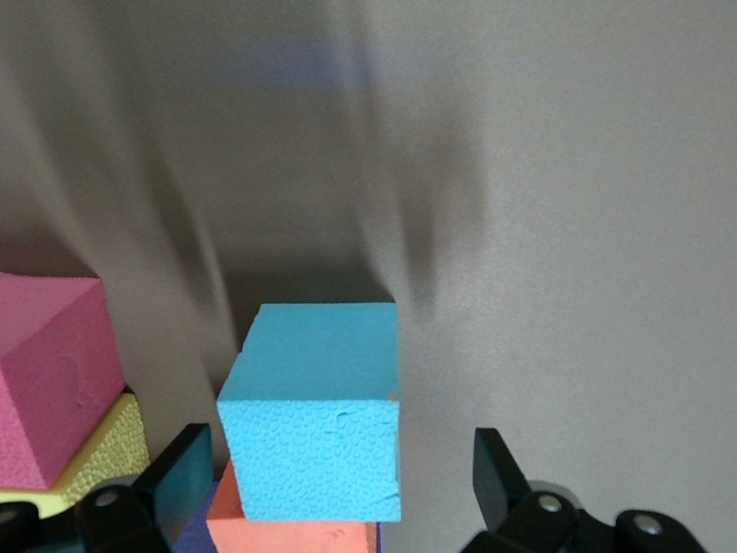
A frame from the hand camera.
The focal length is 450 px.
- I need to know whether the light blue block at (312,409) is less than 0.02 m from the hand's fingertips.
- no
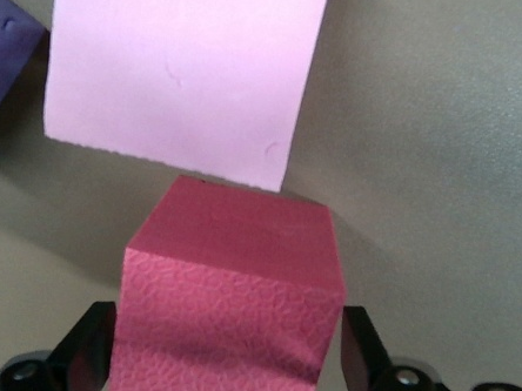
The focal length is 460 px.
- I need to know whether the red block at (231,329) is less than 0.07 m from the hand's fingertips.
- yes
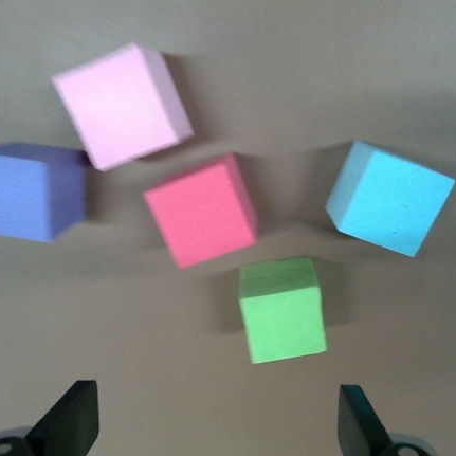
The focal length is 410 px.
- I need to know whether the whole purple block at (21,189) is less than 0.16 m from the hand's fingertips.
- no
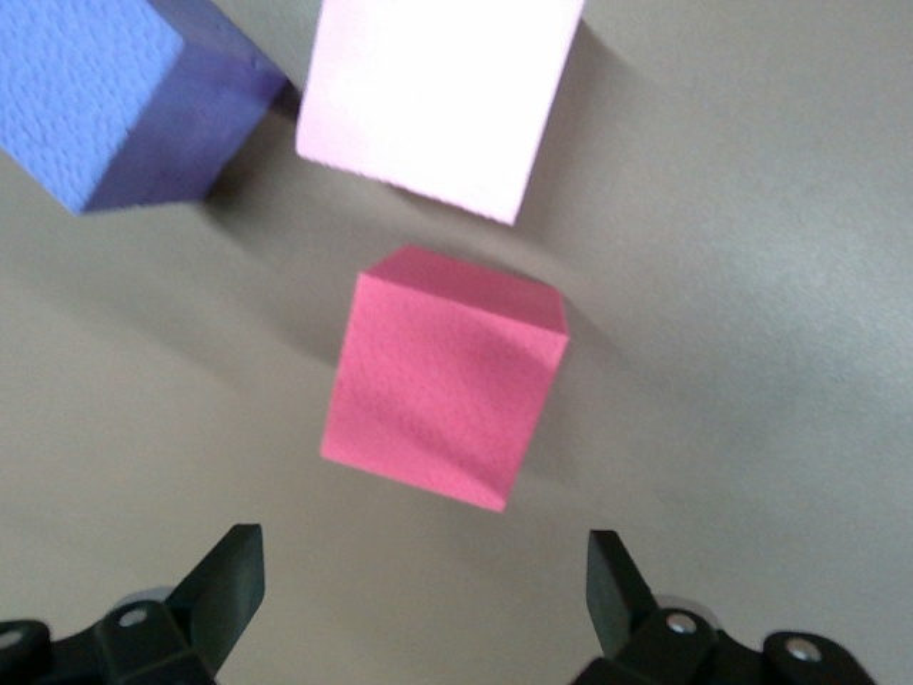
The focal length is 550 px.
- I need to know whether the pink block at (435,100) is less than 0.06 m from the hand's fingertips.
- no
